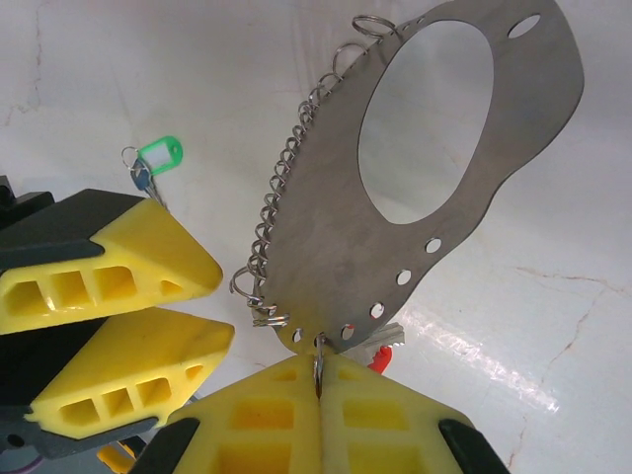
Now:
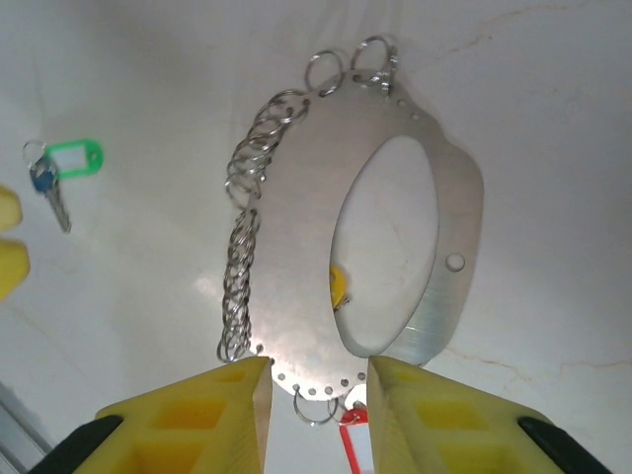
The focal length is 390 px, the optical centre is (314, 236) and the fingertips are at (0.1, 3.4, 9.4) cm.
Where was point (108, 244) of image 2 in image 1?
[200, 224]
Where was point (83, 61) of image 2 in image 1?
[151, 67]
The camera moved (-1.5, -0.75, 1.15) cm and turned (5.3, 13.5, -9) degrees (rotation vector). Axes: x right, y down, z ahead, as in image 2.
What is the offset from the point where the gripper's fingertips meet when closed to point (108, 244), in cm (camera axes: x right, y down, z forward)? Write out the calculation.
Same point in image 1: (200, 224)
Lens distortion: small, but the parallax is too slight for a reliable depth
Depth by eye: about 25.0 cm
Right of the camera = (x - centre x) * depth / focal length = (108 - 314) * 25.0 / 390 = -13.2 cm
Down from the camera = (y - centre y) * depth / focal length = (244 - 236) * 25.0 / 390 = 0.5 cm
Offset = (right, down, depth) - fingertips = (-13.2, 0.5, 25.0) - (0.1, 3.4, 9.4) = (-13.3, -2.9, 15.6) cm
Would the fingertips close on that exact spot? no
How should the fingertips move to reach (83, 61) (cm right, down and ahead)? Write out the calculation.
Same point in image 1: (151, 67)
Lens distortion: small, but the parallax is too slight for a reliable depth
Depth by eye: about 25.0 cm
Right of the camera: about -15.0 cm
Down from the camera: about -11.4 cm
Offset = (right, down, depth) - fingertips = (-15.0, -11.4, 25.0) - (0.1, 3.4, 9.4) = (-15.1, -14.8, 15.6) cm
Would the fingertips close on that exact spot? no
